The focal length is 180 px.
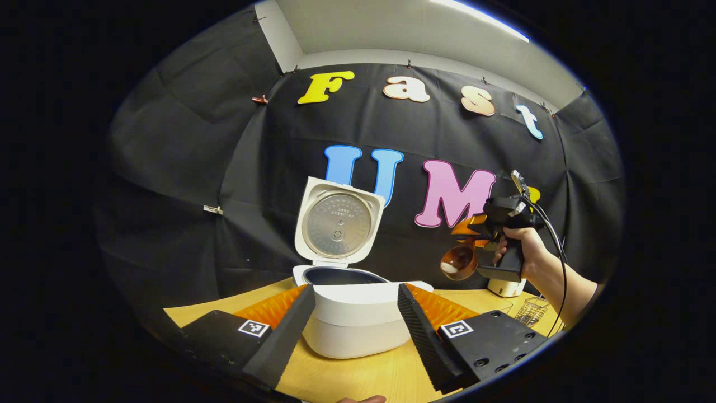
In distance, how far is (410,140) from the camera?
0.701 m

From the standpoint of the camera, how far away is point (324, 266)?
1.520 feet

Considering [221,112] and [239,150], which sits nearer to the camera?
[221,112]

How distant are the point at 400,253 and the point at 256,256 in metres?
0.691

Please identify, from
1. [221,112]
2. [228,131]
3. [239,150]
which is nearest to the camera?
[221,112]

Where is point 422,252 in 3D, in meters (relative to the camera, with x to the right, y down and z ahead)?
(0.276, 0.226, 0.707)

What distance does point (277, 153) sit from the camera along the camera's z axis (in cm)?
78.9

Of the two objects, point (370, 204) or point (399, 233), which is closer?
point (370, 204)

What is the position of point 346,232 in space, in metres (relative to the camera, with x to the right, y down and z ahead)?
(-0.033, 0.092, 0.533)

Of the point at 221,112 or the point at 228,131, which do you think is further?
the point at 228,131

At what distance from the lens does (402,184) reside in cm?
70.7

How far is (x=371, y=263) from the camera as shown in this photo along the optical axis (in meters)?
0.746

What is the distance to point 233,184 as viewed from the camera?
2.313 ft

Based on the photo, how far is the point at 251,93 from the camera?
0.667 metres

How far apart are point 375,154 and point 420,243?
1.509ft

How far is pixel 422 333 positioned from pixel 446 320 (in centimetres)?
1.7

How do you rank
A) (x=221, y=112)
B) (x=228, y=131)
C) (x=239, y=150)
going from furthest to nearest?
(x=239, y=150)
(x=228, y=131)
(x=221, y=112)

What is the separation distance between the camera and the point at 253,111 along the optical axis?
29.35 inches

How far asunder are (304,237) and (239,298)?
12.81 inches

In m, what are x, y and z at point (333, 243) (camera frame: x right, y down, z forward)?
(-0.073, 0.128, 0.522)

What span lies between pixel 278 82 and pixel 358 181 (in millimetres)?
980

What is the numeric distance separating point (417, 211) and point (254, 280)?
876 millimetres

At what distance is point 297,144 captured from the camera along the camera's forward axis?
773 mm
